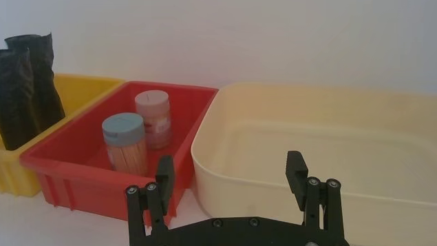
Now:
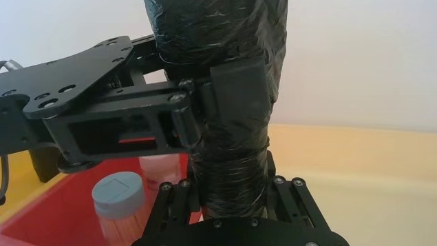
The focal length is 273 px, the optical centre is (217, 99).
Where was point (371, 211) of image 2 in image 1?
[322, 149]
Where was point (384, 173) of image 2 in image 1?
[334, 123]
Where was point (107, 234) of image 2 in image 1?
[114, 160]
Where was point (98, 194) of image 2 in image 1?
[108, 127]
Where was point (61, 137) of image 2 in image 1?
moved
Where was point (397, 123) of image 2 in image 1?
[347, 84]
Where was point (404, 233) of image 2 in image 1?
[344, 162]
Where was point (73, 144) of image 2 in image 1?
moved
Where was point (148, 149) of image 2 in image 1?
moved
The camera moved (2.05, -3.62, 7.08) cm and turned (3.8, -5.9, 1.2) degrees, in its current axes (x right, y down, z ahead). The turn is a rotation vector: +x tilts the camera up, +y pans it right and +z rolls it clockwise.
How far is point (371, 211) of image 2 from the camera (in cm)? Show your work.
Match in image 1: (322, 149)
Lens distortion: small
Without the rotation = (322, 149) rotated by (-3.8, 5.9, -1.2) degrees = (359, 168)
Disparity in y = 168 − 211 = -43 px
Pixels from centre = 168 − 99 = 69 px
Depth = (focal length × move down − pixels from centre × move ahead) ÷ disparity = (273 × (-3.62) − 69 × 7.08) ÷ (-43) = (-988.26 − 488.52) ÷ (-43) = -1476.78 ÷ (-43) = 34.3 cm
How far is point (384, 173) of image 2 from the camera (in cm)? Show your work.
Match in image 1: (334, 123)
Lens distortion: small
Without the rotation = (334, 123) rotated by (-3.8, 5.9, -1.2) degrees = (371, 140)
Disparity in y = 140 − 173 = -33 px
Pixels from centre = 140 − 99 = 41 px
Depth = (focal length × move down − pixels from centre × move ahead) ÷ disparity = (273 × (-3.62) − 41 × 7.08) ÷ (-33) = (-988.26 − 290.28) ÷ (-33) = -1278.54 ÷ (-33) = 38.7 cm
